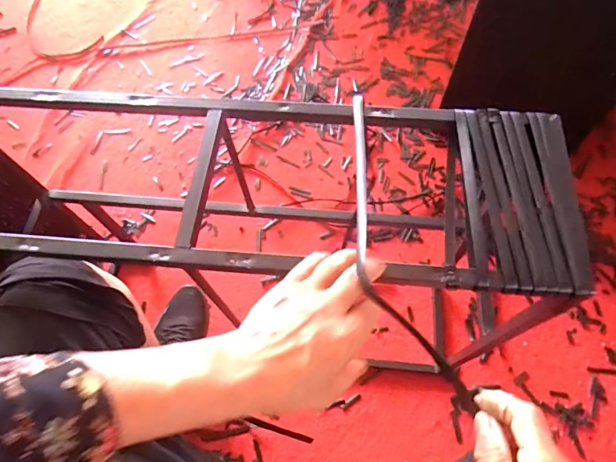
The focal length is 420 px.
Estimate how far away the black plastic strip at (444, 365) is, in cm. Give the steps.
Endpoints: (353, 96), (473, 415)
Actual size ≈ 26.7 cm
Size in the image = √((473 − 353)² + (415 − 96)²) = 341 px
Distance = focal length × actual size / size in the image = 420 × 26.7 / 341 = 32.9 cm
